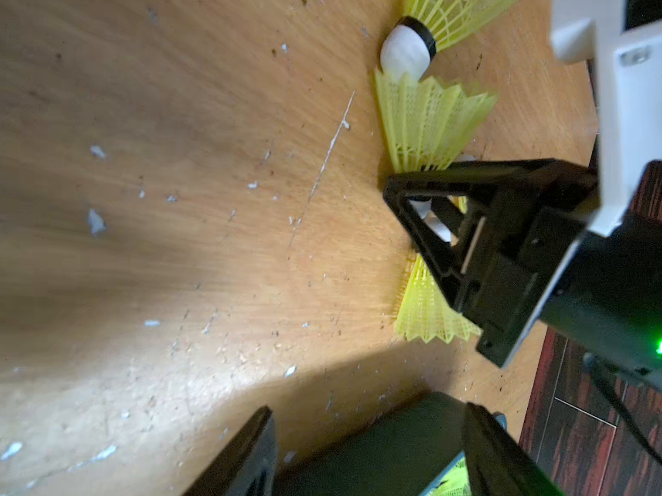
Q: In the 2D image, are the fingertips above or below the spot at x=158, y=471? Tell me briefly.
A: In the 2D image, the fingertips are above the spot at x=158, y=471.
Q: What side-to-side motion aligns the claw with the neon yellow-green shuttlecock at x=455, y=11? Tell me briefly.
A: 0.051 m to the right, roughly.
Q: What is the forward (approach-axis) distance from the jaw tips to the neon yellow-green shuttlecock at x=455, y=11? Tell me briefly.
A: That'd be 0.138 m.
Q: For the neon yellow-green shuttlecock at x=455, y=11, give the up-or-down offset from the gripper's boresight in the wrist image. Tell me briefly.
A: 0.126 m up.
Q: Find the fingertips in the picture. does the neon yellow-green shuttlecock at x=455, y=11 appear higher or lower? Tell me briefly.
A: The neon yellow-green shuttlecock at x=455, y=11 is higher in the picture.
